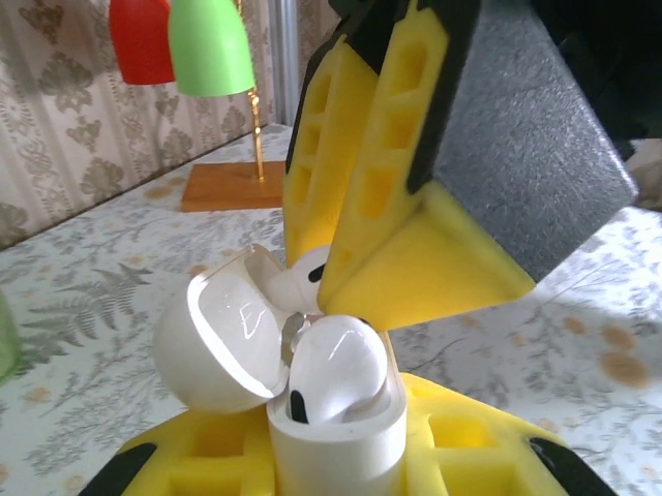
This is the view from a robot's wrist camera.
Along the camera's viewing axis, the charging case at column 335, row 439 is 52 mm out.
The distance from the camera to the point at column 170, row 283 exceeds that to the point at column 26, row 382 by 104 mm.
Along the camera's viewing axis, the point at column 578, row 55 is 78 mm out.
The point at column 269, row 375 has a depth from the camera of 59 mm.
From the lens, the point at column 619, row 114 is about 86 mm away.
